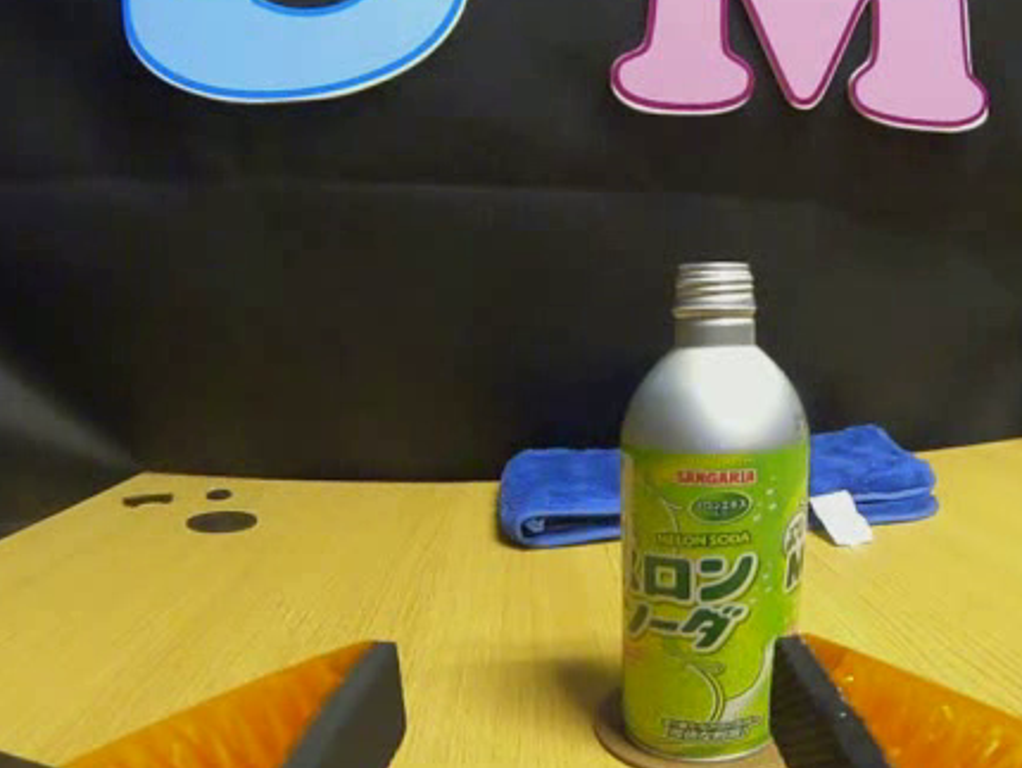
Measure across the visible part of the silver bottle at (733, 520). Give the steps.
Physical size ~ 5.9 cm
Edge pixels: (624, 516), (805, 524)
Apparent size = sqrt((805 - 624)**2 + (524 - 516)**2) = 181 px
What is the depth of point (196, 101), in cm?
51.5
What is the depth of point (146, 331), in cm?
55.1
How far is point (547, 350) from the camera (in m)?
0.61
